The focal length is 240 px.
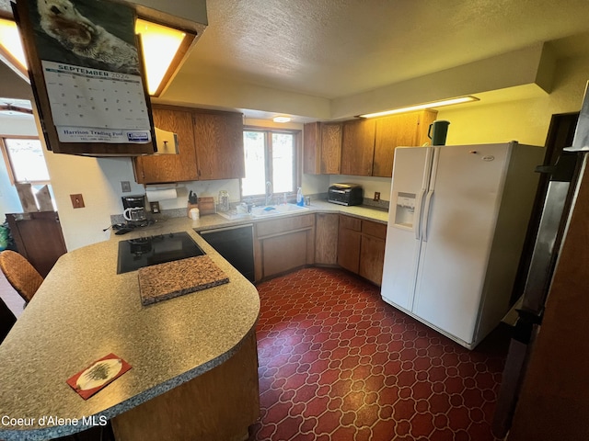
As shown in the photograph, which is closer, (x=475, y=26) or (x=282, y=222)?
(x=475, y=26)

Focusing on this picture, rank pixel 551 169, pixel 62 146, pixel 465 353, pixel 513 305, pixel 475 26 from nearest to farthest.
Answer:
pixel 62 146 → pixel 551 169 → pixel 475 26 → pixel 465 353 → pixel 513 305

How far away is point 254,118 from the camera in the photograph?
3.04 metres

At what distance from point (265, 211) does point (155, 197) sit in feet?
3.98

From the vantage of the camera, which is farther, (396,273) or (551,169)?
(396,273)

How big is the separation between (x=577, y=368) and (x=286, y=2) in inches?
79.9

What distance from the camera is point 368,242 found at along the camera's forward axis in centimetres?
281

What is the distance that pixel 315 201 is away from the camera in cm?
379

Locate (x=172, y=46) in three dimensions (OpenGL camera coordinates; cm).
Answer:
(-57, 81, -110)

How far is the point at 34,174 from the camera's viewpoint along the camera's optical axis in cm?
447

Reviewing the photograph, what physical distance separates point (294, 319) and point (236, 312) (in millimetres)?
1475

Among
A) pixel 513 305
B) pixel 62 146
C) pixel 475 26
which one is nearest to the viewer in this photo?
pixel 62 146

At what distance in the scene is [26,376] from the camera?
71 cm

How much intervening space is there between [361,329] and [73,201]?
9.67 ft

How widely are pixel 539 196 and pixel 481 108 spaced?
0.98m

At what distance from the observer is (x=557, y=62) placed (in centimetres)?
185

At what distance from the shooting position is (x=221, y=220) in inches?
100

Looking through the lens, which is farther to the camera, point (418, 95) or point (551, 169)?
point (418, 95)

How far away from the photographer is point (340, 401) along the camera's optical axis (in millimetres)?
1544

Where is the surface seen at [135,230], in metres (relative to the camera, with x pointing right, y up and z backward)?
(-1.51, -0.09, -2.24)

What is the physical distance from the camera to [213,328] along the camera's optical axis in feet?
2.98

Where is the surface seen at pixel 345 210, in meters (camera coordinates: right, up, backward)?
(0.66, 0.13, -3.07)

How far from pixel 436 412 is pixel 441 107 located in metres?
2.61
